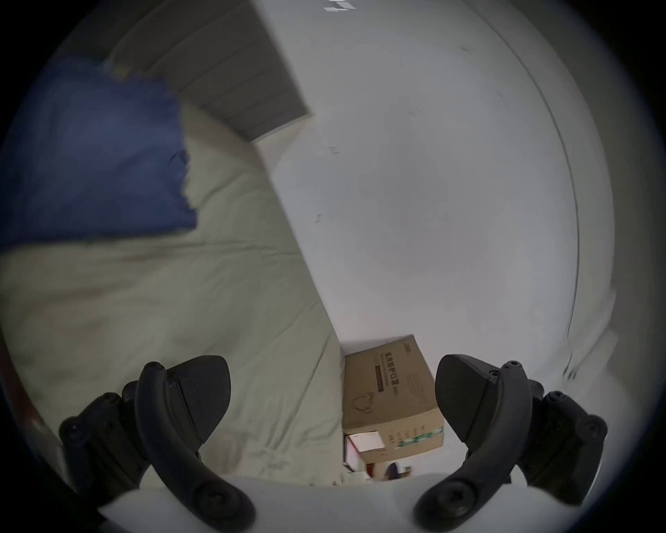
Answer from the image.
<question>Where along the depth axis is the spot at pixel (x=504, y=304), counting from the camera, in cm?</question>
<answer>110.6 cm.</answer>
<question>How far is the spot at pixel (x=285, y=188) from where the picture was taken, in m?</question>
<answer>1.044 m.</answer>
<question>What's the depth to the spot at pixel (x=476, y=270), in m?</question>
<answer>1.079 m.</answer>
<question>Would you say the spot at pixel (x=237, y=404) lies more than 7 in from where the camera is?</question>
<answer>Yes.</answer>
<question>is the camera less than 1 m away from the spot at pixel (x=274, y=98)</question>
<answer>Yes.</answer>
